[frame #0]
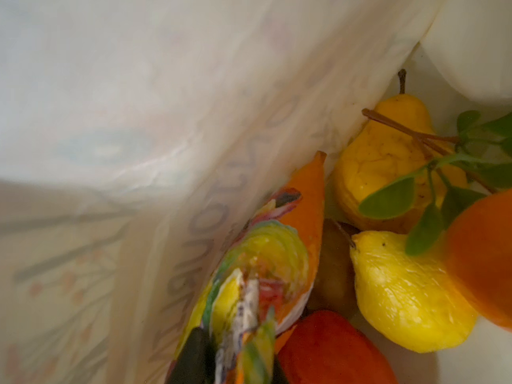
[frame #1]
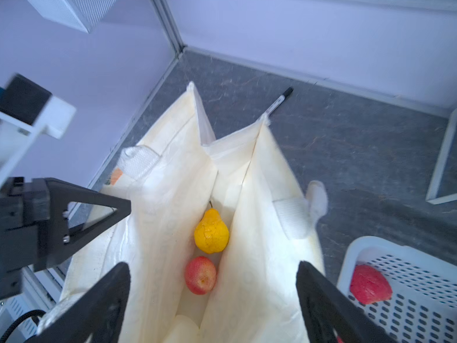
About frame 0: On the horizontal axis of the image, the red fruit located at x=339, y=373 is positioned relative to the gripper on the right.
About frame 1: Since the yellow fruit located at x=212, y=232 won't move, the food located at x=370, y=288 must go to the left in the image to meet it.
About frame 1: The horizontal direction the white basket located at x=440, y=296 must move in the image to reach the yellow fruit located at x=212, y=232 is left.
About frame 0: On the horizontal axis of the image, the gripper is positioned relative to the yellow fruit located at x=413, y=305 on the left.
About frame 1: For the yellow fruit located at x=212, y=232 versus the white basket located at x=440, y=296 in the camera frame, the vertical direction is up.
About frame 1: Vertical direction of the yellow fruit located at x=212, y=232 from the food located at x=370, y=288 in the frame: up
